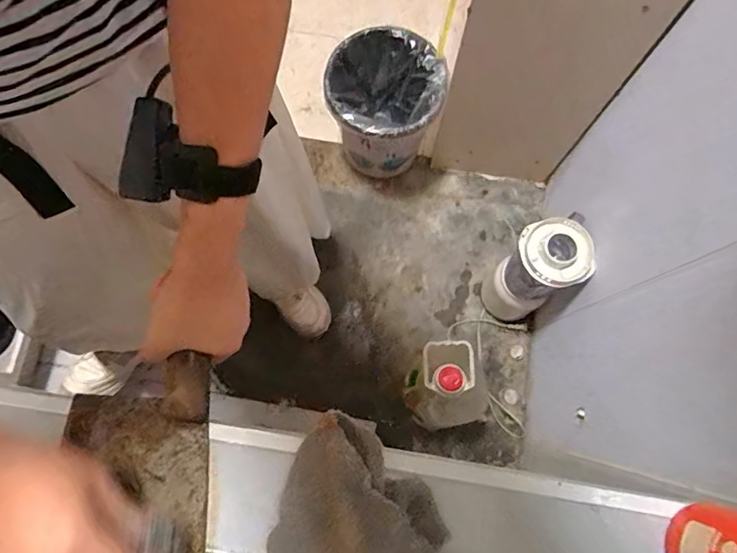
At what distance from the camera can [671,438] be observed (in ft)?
2.84

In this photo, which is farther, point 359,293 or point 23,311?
point 359,293

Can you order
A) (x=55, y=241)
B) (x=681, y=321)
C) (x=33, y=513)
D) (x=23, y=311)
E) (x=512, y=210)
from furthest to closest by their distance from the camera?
(x=512, y=210) → (x=681, y=321) → (x=23, y=311) → (x=55, y=241) → (x=33, y=513)

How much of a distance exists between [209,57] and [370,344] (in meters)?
0.94

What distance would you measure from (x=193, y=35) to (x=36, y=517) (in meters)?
0.29

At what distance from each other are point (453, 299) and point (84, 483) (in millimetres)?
959

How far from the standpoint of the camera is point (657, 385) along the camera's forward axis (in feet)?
2.85

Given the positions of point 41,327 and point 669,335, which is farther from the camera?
point 669,335

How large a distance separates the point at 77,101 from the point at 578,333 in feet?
3.08

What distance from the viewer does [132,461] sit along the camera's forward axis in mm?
371

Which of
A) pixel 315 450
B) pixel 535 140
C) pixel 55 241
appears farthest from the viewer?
pixel 535 140

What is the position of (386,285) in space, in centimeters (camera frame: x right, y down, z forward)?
(4.5, 2.2, 122.9)

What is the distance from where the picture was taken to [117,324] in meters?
0.81

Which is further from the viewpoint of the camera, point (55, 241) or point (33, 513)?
point (55, 241)

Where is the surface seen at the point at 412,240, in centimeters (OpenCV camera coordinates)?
(11.3, -9.2, 126.4)

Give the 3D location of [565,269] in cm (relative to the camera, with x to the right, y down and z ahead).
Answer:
(34.8, -1.3, 87.7)

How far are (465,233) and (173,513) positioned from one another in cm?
99.9

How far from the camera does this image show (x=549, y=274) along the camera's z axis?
2.816 ft

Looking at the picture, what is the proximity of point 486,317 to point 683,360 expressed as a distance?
443mm

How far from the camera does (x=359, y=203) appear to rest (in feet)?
4.23

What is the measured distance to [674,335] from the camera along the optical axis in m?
0.81

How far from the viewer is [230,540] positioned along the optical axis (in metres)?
0.36

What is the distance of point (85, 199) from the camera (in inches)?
20.22
